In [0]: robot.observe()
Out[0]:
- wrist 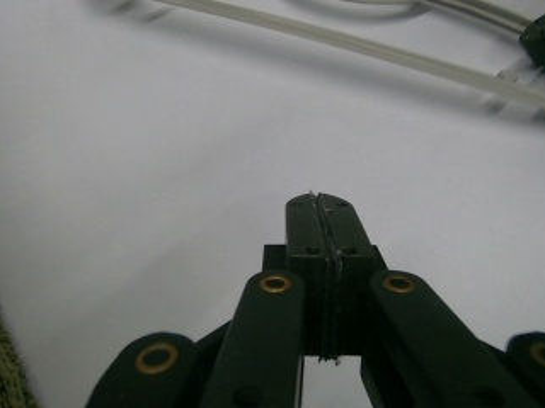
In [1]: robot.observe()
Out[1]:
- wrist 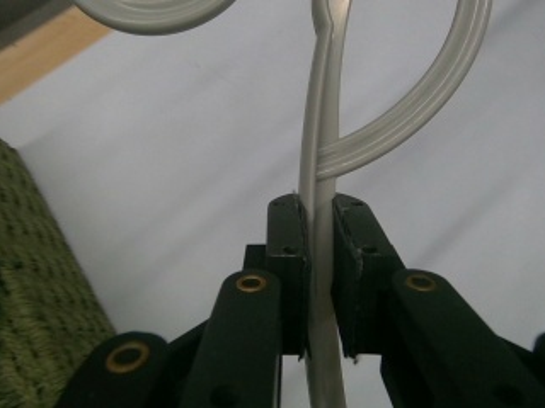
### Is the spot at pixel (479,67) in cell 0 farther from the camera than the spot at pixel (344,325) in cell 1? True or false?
true

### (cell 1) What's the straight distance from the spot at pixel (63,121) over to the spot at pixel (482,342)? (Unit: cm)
approximately 35.3 cm

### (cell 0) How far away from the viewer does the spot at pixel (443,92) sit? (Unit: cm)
approximately 21.4 cm

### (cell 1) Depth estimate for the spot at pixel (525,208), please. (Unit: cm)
approximately 24.2 cm

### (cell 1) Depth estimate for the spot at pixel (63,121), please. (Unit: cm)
approximately 32.1 cm

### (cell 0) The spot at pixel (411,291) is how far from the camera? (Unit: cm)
approximately 7.0 cm

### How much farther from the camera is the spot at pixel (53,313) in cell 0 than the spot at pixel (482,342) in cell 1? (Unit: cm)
10.2 cm

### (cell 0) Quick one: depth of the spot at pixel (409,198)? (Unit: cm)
approximately 18.0 cm

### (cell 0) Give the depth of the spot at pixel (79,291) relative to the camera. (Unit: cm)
approximately 16.3 cm

